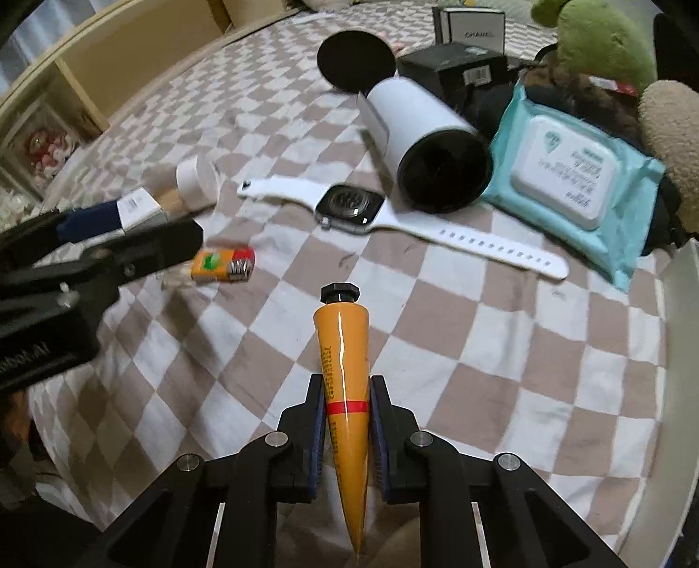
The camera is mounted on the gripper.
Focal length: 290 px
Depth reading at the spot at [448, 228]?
18.0cm, roughly.
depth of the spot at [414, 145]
The camera is 15.0cm from the spot at [414, 145].
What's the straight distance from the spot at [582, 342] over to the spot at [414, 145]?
Somewhere around 15.1cm.
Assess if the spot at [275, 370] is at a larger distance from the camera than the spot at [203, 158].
no
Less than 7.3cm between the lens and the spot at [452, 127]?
no
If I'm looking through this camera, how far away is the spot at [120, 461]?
I'd estimate 12.4cm.
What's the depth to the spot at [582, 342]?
Somewhere near 12.7cm.
